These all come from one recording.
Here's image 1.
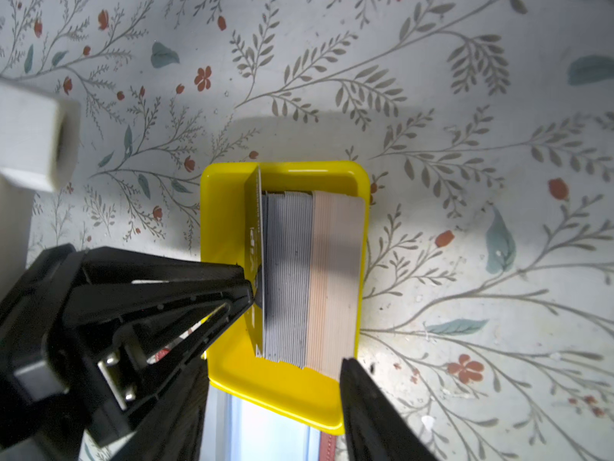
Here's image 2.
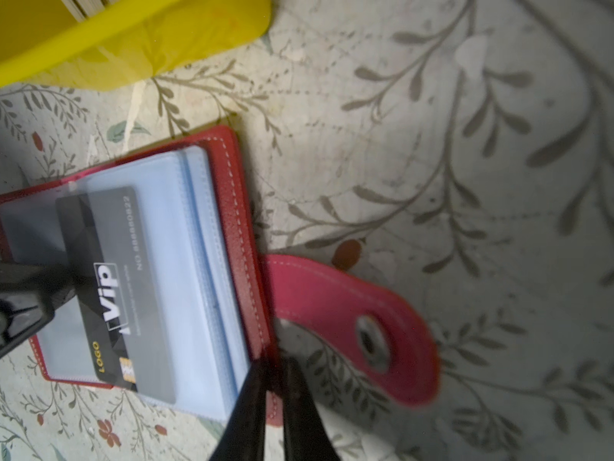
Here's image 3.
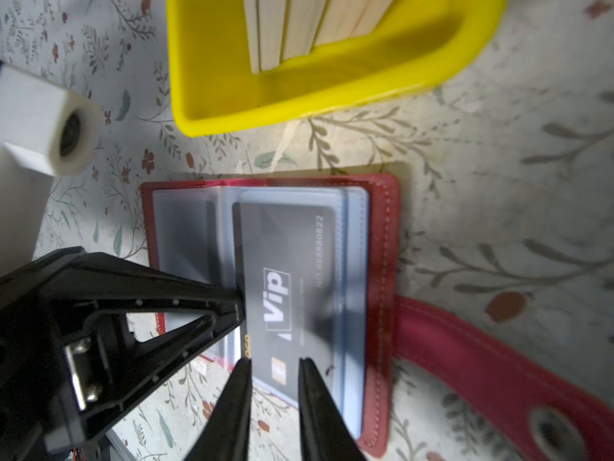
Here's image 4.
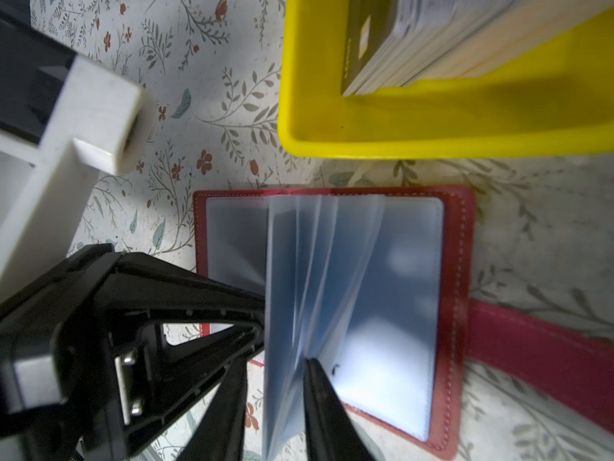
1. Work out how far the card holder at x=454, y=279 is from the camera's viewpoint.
approx. 11.1 centimeters
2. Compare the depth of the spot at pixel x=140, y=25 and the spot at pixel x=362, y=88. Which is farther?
the spot at pixel x=140, y=25
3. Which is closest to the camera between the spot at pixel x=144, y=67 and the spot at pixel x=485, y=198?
the spot at pixel x=485, y=198
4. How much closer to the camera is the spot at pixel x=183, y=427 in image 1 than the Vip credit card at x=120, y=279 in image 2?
2.3 centimeters
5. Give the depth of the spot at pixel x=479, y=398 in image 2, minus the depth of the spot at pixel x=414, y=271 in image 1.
-7.7 centimeters
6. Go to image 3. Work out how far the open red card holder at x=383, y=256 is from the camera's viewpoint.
approx. 9.7 centimeters
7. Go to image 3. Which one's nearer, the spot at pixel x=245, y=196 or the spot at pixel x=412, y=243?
the spot at pixel x=412, y=243
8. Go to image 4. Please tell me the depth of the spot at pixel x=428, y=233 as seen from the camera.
approx. 11.5 centimeters
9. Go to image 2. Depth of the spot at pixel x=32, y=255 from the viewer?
approx. 11.2 centimeters
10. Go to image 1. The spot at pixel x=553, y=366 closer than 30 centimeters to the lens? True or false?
true
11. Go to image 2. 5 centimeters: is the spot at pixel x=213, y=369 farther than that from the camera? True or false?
true
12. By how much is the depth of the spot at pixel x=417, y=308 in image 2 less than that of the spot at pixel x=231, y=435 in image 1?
12.9 centimeters
